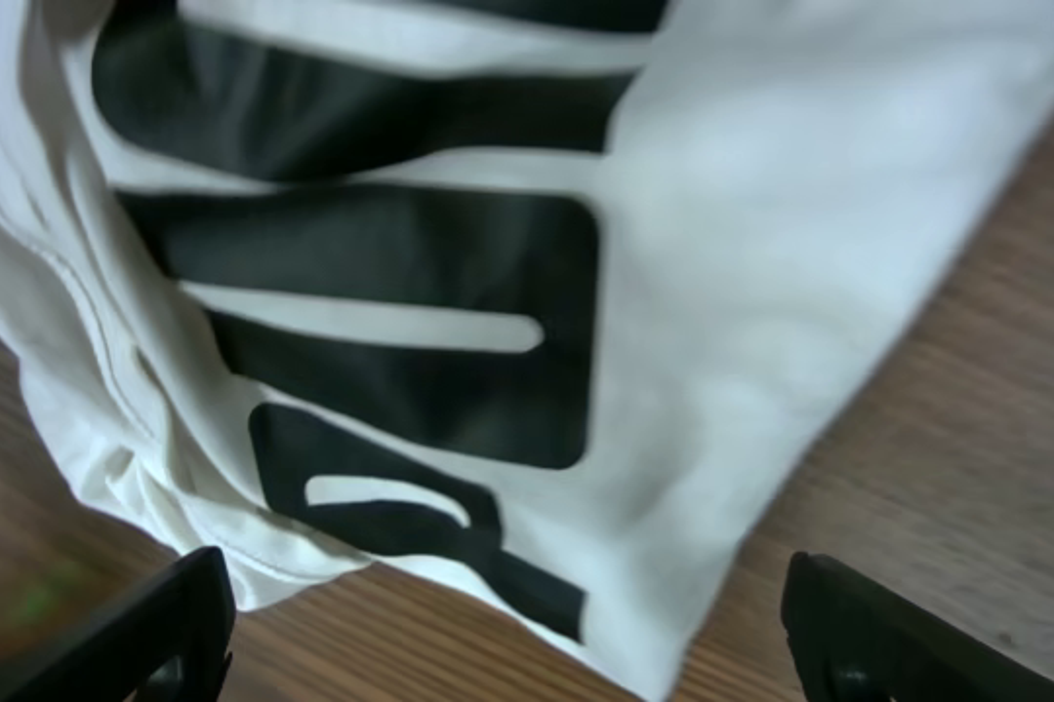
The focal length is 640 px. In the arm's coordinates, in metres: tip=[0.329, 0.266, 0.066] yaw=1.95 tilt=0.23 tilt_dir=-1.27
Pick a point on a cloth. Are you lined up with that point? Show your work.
Cloth: at (445, 275)
Going straight down, the gripper lands at: (587, 380)
Gap right in the picture ≈ -0.035 m
Gap up in the picture ≈ 0.025 m
Picture right, in the arm's axes = (cos(yaw), sin(yaw)) = (cos(1.95), sin(1.95)) = (-0.370, 0.929)
Picture up, in the arm's axes = (-sin(yaw), cos(yaw)) = (-0.929, -0.370)
Move = gap right * picture right + gap up * picture up = -0.035 * (-0.370, 0.929) + 0.025 * (-0.929, -0.370) = (-0.010, -0.042) m
Target = tip + move = (0.329, 0.266) + (-0.010, -0.042) = (0.319, 0.224) m
Distance to move = sqrt((-0.010)^2 + (-0.042)^2) = 0.043 m
Lined up (within 0.02 m)? 0.043 >= 0.02, so no
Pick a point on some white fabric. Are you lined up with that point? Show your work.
White fabric: at (828, 119)
Going straight down, the gripper lands at: (587, 380)
Gap right in the picture ≈ 0.043 m
Gap up in the picture ≈ 0.062 m
Picture right, in the arm's axes = (cos(yaw), sin(yaw)) = (cos(1.95), sin(1.95)) = (-0.370, 0.929)
Picture up, in the arm's axes = (-sin(yaw), cos(yaw)) = (-0.929, -0.370)
Move = gap right * picture right + gap up * picture up = 0.043 * (-0.370, 0.929) + 0.062 * (-0.929, -0.370) = (-0.074, 0.017) m
Target = tip + move = (0.329, 0.266) + (-0.074, 0.017) = (0.255, 0.283) m
Distance to move = sqrt((-0.074)^2 + 0.017^2) = 0.076 m
Lined up (within 0.02 m)? 0.076 >= 0.02, so no
